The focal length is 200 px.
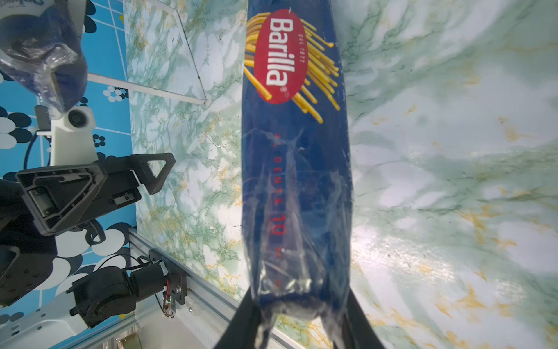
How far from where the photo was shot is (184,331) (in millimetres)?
441

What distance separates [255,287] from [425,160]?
155mm

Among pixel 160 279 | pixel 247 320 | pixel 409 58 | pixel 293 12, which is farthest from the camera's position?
pixel 160 279

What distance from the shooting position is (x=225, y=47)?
0.989ft

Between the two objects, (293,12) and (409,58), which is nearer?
(293,12)

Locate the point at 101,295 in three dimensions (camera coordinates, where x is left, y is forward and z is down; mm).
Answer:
(361, 363, 219)

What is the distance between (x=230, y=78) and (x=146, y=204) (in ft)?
1.533

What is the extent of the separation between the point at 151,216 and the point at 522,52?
703 millimetres

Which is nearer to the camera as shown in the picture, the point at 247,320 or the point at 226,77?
the point at 247,320

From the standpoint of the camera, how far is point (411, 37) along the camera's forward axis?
0.158m

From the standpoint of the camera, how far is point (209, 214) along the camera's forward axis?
1.160 ft

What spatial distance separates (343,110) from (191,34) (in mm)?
397

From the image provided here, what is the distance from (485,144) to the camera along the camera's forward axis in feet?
0.444

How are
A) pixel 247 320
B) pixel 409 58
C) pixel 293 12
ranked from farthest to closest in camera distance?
pixel 409 58
pixel 293 12
pixel 247 320

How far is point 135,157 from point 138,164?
11 mm

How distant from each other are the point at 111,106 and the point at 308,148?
0.824 m

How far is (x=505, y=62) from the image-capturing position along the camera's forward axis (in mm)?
127

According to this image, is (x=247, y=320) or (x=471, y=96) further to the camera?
(x=471, y=96)

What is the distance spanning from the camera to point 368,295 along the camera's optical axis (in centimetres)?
18.9

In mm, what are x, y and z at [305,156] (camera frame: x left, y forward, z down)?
(-4, 79, -5)

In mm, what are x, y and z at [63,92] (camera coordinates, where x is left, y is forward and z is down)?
(202, 170, -63)

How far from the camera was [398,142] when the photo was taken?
16.7 centimetres

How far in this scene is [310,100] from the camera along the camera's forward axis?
0.294ft
